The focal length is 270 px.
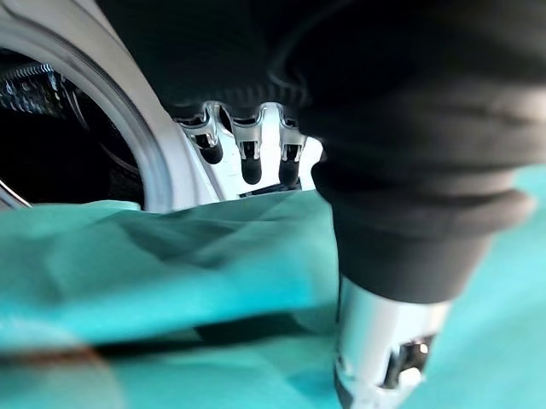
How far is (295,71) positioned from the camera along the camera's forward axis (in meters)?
0.067

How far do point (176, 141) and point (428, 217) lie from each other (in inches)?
12.38

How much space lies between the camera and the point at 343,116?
6.3 centimetres

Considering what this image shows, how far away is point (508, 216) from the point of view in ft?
0.216

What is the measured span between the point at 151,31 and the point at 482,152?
0.289 ft

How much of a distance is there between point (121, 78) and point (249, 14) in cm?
29.6

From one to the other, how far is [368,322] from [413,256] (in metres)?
0.028

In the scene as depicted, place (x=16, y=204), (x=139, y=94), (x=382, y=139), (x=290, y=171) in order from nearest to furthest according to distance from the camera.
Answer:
(x=382, y=139), (x=290, y=171), (x=139, y=94), (x=16, y=204)

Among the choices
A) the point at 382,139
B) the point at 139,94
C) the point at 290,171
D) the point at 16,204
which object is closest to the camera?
the point at 382,139

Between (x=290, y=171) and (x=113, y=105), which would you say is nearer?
(x=290, y=171)

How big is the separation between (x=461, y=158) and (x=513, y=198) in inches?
0.72

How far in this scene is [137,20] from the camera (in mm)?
70

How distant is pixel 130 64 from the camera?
0.915 feet

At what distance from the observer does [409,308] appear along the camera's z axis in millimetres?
78

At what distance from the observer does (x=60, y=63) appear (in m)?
0.279

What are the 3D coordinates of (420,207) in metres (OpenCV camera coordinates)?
(0.035, -0.003, 0.066)

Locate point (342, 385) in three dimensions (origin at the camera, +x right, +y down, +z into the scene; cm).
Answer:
(2.5, 6.6, 10.7)

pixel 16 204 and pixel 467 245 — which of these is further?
pixel 16 204

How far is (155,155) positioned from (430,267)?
1.109 feet

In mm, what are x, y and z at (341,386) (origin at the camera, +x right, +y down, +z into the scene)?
(25, 66, 107)

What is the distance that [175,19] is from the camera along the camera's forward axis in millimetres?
68

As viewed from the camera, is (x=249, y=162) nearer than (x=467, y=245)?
No

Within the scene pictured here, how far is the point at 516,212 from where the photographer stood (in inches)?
2.61
